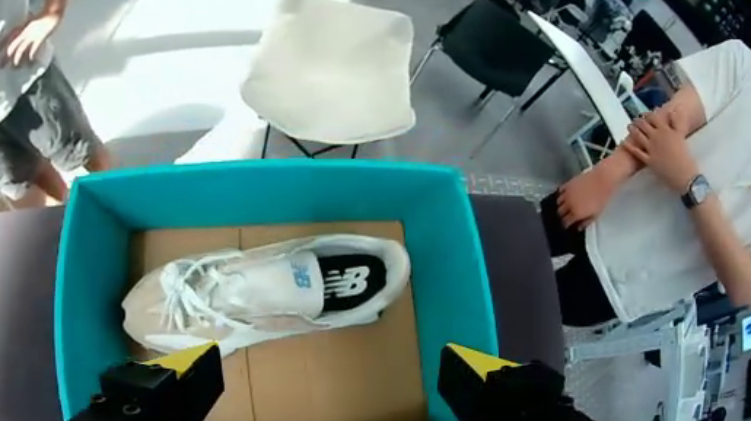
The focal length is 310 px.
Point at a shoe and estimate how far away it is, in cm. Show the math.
Pixel: (317, 283)
Edge pixels: (258, 248), (275, 338)
Size in pixels = √((275 - 258)² + (338 - 248)²) = 92 px
Actual size ≈ 7.9 cm
Distance = focal length × actual size / size in pixels = 310 × 7.9 / 92 = 26.6 cm
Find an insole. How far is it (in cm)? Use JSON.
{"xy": [356, 276], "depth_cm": 32.1}
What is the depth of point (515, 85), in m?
1.07
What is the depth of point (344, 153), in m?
1.37
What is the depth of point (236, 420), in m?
0.28
